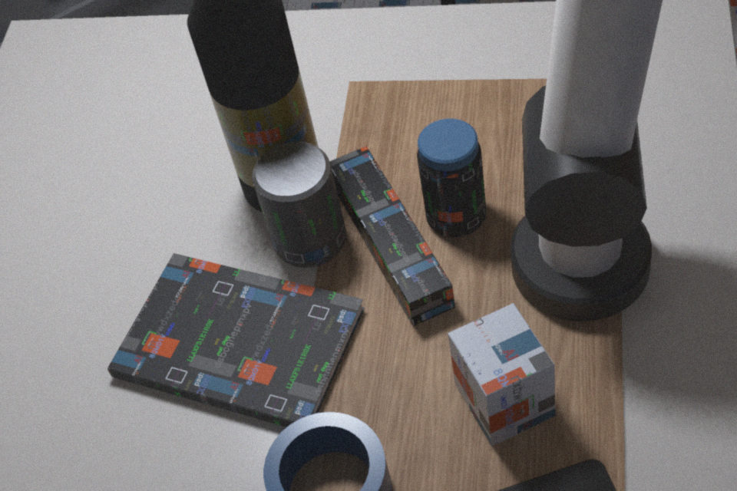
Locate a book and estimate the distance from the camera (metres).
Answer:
(238,340), 1.098 metres

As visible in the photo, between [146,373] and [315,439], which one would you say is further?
[146,373]

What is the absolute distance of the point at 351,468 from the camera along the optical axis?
40.11 inches

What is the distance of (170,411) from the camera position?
1081mm

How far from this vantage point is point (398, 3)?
8.856 ft

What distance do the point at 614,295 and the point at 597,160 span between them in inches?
6.64

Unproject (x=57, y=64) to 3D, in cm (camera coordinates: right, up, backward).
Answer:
(-36.9, 21.4, -139.4)

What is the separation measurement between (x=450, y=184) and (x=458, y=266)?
0.09 metres

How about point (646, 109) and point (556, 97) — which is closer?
point (556, 97)

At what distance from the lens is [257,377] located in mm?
1070

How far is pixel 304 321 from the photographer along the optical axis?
1.10 m

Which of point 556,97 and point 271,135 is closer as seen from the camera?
point 556,97

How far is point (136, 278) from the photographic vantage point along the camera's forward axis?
3.876 ft

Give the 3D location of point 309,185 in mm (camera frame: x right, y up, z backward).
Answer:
(-54, 55, -1076)

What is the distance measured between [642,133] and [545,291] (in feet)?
0.81

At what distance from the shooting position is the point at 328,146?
1.26m

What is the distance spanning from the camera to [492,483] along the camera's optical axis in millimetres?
993

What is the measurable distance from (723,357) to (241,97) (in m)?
0.49
